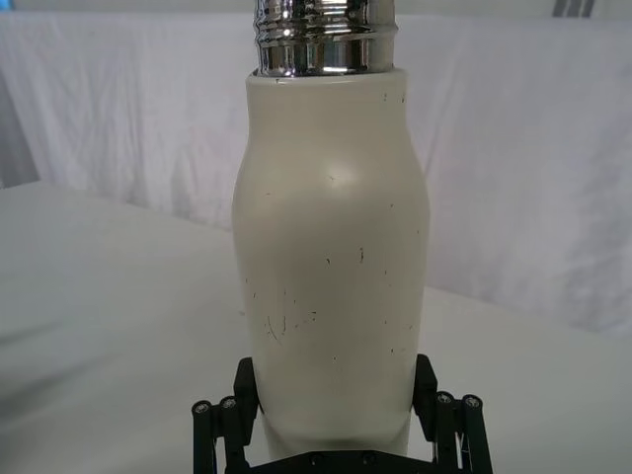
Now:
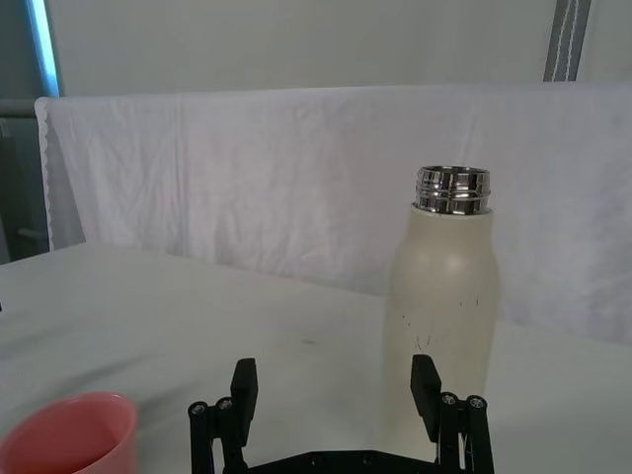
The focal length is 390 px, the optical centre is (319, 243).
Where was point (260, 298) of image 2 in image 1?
[209, 256]
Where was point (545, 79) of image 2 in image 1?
[554, 14]
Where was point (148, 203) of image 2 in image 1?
[100, 143]
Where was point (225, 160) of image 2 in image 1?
[179, 97]
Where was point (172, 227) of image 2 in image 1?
[126, 170]
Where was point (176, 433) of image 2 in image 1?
[64, 417]
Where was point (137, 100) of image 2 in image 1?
[80, 18]
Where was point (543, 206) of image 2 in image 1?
[529, 171]
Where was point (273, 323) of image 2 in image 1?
[215, 286]
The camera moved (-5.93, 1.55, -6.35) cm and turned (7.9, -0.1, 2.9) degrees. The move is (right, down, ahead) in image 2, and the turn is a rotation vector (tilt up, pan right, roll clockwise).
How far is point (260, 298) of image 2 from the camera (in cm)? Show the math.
Same point in image 1: (209, 256)
Lens distortion: small
Corrected for the turn = (209, 256) rotated by (-7.9, 0.1, -2.9) degrees = (210, 316)
Shift in x = 210 - 260 = -50 px
Pixels from centre = 210 - 319 = -109 px
Depth = (focal length · move right - pixels from centre · move ahead) / shift = (390 · (-5.93) - (-109) · (-6.35)) / (-50) = (-2312.7 - 692.15) / (-50) = -3004.85 / (-50) = 60.1 cm
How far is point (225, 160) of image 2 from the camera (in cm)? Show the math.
Same point in image 1: (179, 97)
Lens distortion: small
Corrected for the turn = (179, 97) rotated by (-7.9, 0.1, -2.9) degrees = (180, 163)
Shift in x = 180 - 225 = -45 px
Pixels from centre = 180 - 319 = -139 px
Depth = (focal length · move right - pixels from centre · move ahead) / shift = (390 · (-5.93) - (-139) · (-6.35)) / (-45) = (-2312.7 - 882.65) / (-45) = -3195.35 / (-45) = 71.0 cm
